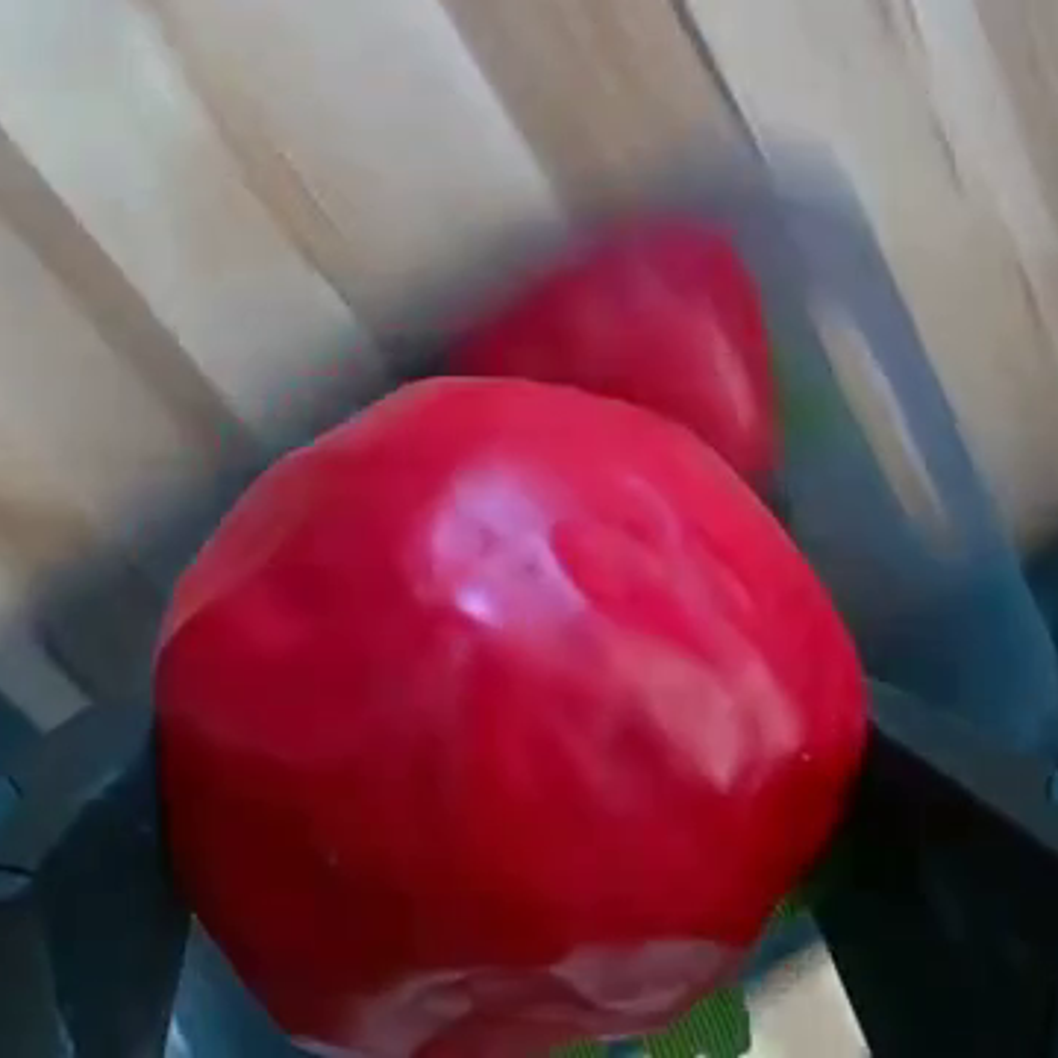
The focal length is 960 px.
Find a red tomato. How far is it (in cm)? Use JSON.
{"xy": [509, 692], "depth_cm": 6.8}
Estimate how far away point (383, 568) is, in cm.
7.1
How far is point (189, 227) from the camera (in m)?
0.205
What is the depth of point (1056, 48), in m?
0.213
